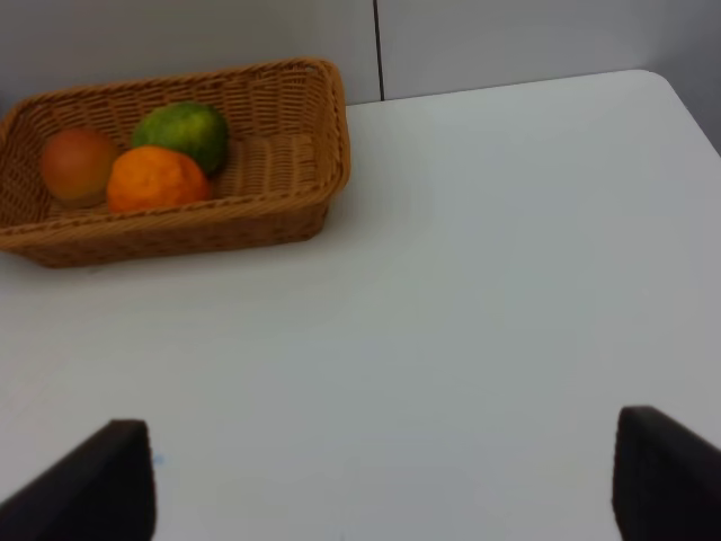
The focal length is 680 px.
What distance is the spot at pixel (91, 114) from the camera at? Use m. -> 0.602 m from the camera.
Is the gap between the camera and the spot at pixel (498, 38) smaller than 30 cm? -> no
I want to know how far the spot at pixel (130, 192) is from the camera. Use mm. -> Maybe 508 mm.
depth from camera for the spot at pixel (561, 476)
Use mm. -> Around 394 mm.
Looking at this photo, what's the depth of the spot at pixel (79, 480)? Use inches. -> Approximately 4.0 in.
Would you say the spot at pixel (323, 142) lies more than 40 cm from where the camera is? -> yes
